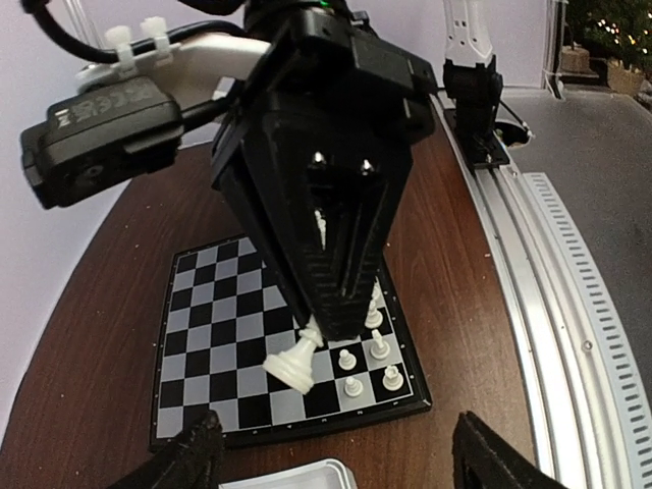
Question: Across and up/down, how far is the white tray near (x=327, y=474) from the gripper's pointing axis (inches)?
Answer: left 0.3 inches and down 6.4 inches

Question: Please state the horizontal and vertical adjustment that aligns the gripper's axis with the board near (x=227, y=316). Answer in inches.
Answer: left 4.9 inches and down 5.1 inches

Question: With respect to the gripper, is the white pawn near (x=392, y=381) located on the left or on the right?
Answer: right

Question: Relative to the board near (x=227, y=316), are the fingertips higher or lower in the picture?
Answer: lower

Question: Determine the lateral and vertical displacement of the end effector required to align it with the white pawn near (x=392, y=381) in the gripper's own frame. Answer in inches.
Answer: right 1.8 inches and down 5.0 inches

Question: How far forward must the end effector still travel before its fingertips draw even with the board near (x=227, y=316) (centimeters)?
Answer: 24.3 centimeters

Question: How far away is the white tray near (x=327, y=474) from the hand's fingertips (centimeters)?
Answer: 17.8 centimeters

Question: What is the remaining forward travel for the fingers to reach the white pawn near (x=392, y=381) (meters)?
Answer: 0.146 meters

